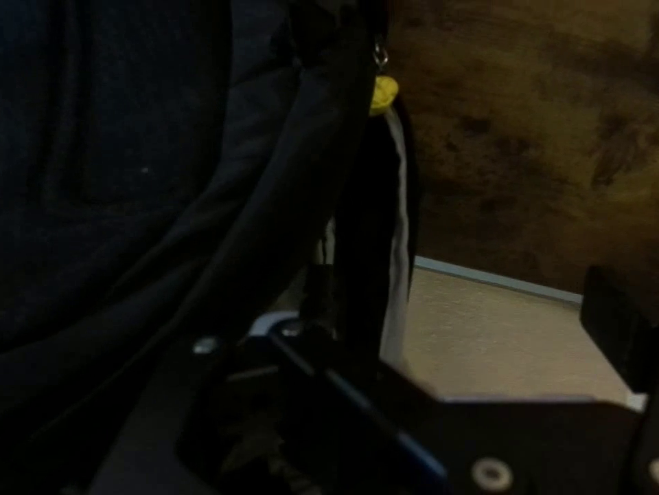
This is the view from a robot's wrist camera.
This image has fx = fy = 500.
**Question:** Compared with point (515, 453), is point (504, 57) farther from the camera?
**Answer:** yes

**Question:** Camera-to-point (432, 172) range? I need it in cm.
**Answer:** 38.8 cm

**Question:** Depth order question: does point (441, 362) come after point (488, 277) going away from the camera?
**Answer:** no

**Question:** Along the viewing direction, how far away is point (436, 166)? I need it in cm.
**Answer:** 38.5 cm

**Question:** How far apart, point to point, are point (441, 362) and point (432, 172)? I need it in cm.
**Answer:** 14.5 cm

**Question:** Let me know the depth of point (410, 106). I need it in cm.
**Answer:** 37.2 cm

